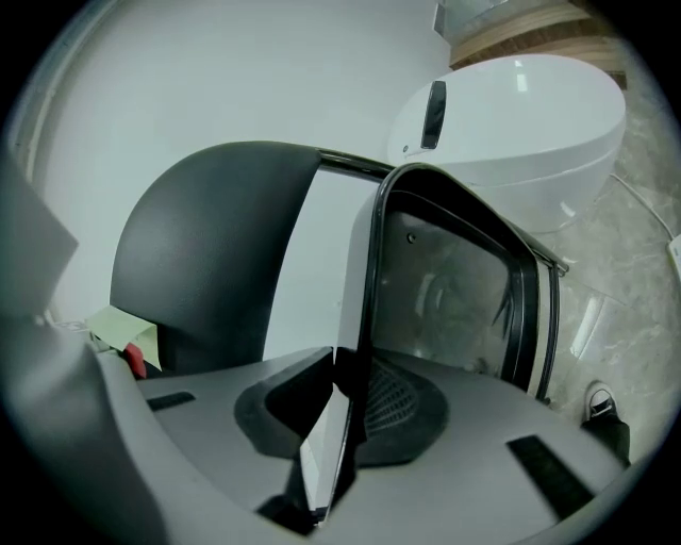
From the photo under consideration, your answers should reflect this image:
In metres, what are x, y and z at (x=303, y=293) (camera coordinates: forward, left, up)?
(0.695, 0.165, -0.115)

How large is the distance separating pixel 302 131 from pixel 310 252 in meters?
0.483

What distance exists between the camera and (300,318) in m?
0.726

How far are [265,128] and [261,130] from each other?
0.058 feet

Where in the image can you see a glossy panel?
(459, 294)

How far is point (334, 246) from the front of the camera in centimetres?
67.6

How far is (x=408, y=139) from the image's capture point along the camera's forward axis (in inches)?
15.48

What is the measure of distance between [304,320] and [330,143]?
2.559 ft

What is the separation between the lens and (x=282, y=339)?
723mm

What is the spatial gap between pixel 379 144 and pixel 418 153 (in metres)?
0.324

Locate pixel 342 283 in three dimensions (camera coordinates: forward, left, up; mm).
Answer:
(740, -4, -76)

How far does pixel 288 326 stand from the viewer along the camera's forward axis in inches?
28.19

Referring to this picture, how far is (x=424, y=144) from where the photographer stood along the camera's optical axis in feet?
1.117

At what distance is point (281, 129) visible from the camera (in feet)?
1.544

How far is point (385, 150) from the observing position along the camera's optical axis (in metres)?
0.610
